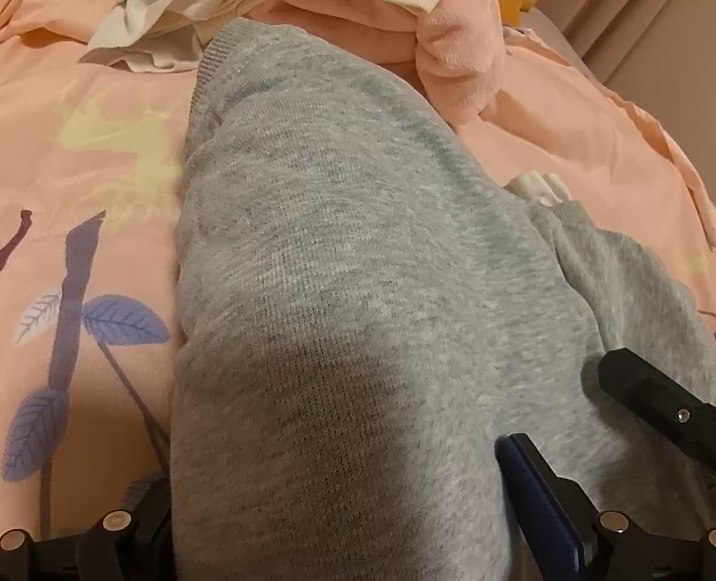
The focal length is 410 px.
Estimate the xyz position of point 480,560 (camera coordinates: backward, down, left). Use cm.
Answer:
(-7.2, 5.8, -2.7)

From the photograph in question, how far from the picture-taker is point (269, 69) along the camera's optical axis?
117 millimetres

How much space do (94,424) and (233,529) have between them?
6.4 centimetres

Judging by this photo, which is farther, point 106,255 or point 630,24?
point 630,24

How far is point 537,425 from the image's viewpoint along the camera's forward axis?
11.5 cm

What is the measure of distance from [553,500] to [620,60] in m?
1.625

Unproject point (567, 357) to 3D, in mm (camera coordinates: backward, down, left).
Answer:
(-130, 23, -74)

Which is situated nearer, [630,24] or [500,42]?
[500,42]

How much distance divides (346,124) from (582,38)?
146.0 centimetres

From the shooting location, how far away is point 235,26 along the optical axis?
0.125 meters

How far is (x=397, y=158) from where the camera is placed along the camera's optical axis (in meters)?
0.120

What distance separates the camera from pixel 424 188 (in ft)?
0.398

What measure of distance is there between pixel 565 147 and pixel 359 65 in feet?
1.083

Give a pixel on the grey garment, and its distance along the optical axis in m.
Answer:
(343, 339), 0.077 m

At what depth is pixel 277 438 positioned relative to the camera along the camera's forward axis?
0.230 ft

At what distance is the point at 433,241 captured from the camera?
108 millimetres

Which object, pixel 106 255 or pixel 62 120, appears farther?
pixel 62 120

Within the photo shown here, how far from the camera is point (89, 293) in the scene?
11.9 cm
